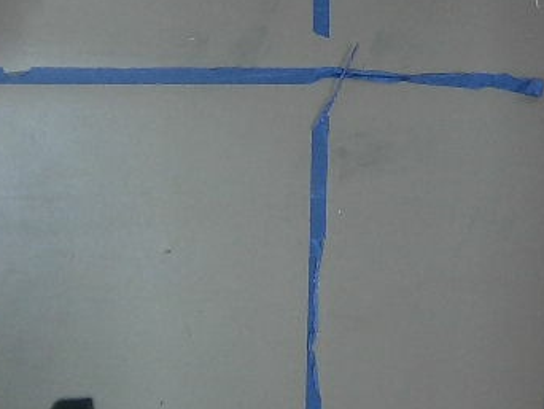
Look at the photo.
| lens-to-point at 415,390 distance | 48.5 cm |
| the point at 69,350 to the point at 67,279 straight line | 4.7 cm |
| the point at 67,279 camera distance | 46.1 cm |
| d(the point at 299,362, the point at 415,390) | 7.7 cm |
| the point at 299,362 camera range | 47.8 cm |
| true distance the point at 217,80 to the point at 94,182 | 9.7 cm |
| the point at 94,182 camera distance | 44.8 cm |
